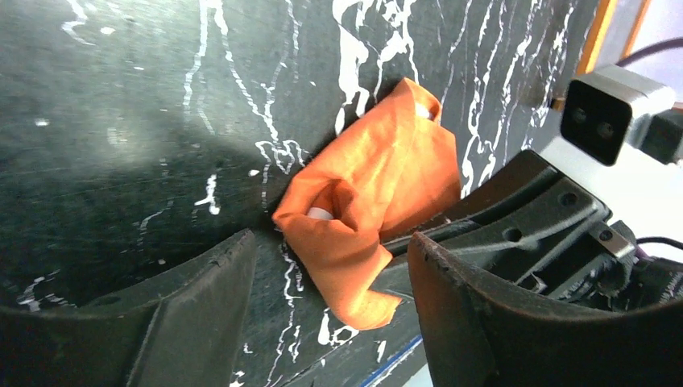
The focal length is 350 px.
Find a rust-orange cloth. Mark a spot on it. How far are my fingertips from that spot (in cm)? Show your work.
Where the fingertips would meet: at (329, 238), depth ≈ 14.9 cm
Rust-orange cloth: at (378, 183), depth ≈ 16.8 cm
Forward = object depth − fingertip depth = 16.8 − 14.9 = 1.9 cm
Right of the fingertips ≈ 2.3 cm
Down from the fingertips ≈ -2.4 cm
Straight-line distance = √(forward² + right² + down²) = √(1.9² + 2.3² + (-2.4)²) = 3.8 cm
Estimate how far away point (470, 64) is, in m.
0.23
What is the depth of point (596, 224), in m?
0.18
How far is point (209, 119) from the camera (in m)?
0.12
